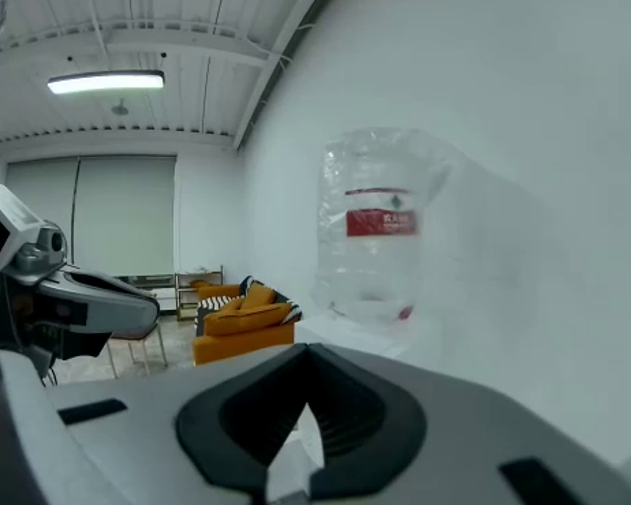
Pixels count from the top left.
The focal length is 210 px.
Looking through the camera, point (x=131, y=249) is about 2.47 m away.
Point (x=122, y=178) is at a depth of 2.37 m.
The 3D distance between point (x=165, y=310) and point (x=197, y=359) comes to 2.40 m.
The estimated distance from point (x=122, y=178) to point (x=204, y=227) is 1.65 m.
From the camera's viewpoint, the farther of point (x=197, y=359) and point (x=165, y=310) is point (x=165, y=310).
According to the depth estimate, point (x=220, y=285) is 2.66 m from the camera.
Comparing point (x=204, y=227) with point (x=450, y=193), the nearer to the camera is point (x=450, y=193).
